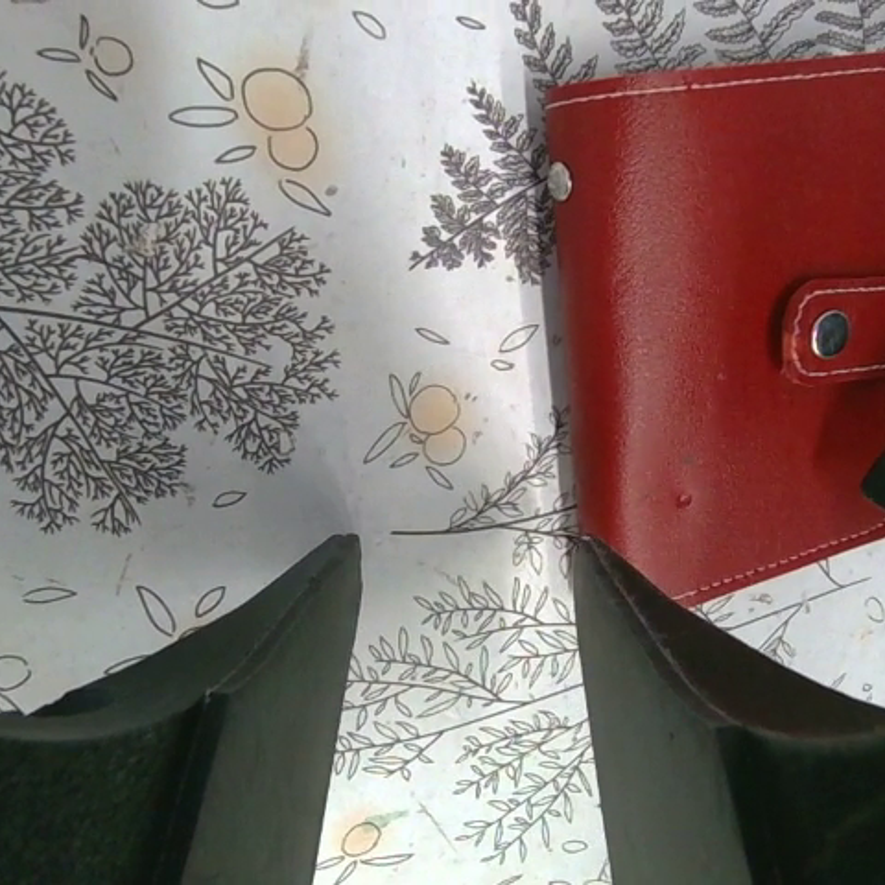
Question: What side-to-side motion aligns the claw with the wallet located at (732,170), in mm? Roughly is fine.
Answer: right: 48 mm

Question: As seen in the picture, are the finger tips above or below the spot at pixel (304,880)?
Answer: above

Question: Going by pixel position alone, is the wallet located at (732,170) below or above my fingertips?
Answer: above

